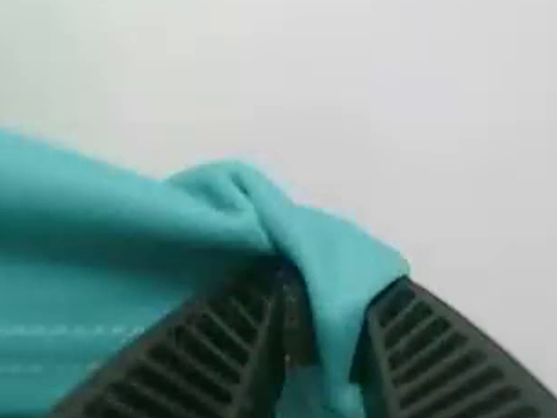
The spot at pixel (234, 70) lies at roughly nineteen inches from the camera.
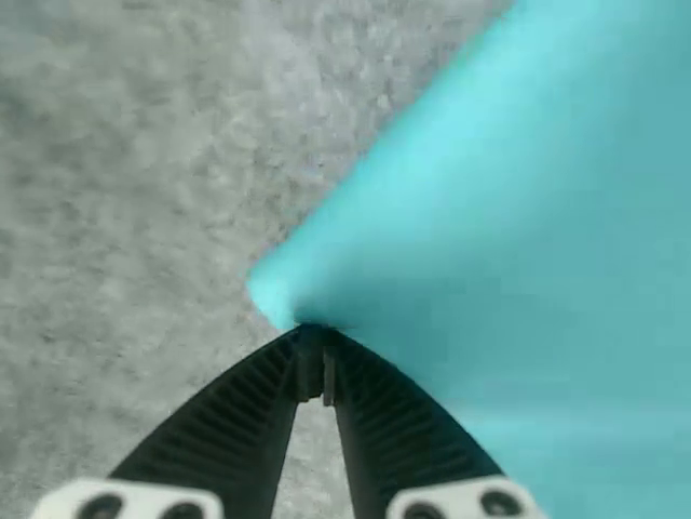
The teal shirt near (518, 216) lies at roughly five inches from the camera.
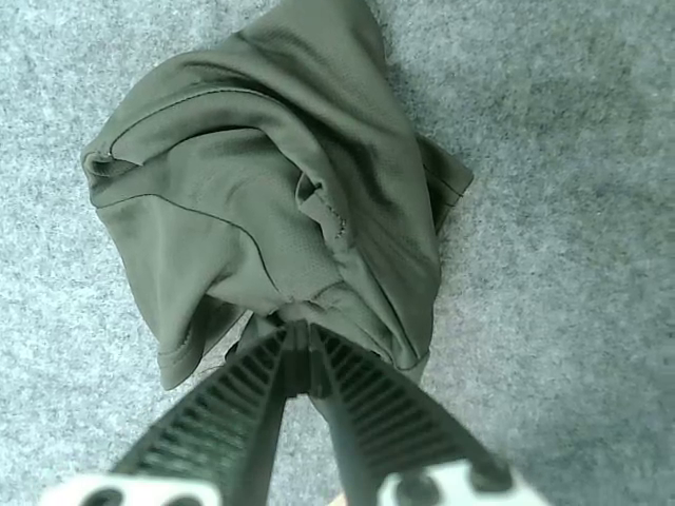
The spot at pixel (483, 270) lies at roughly nine inches from the camera.
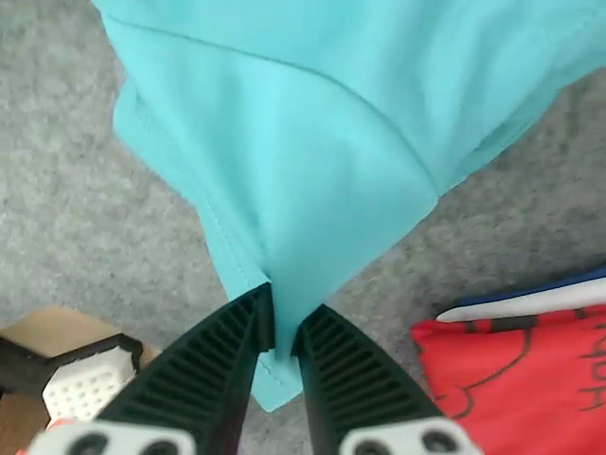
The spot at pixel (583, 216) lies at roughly seven inches from the camera.
